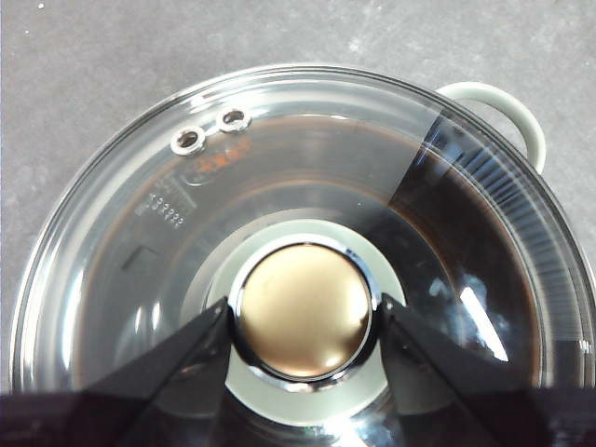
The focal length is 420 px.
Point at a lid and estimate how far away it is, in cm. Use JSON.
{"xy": [358, 160], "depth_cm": 18.9}
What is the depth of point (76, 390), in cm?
15.8
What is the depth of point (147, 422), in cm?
7.9
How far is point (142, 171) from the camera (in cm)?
17.8
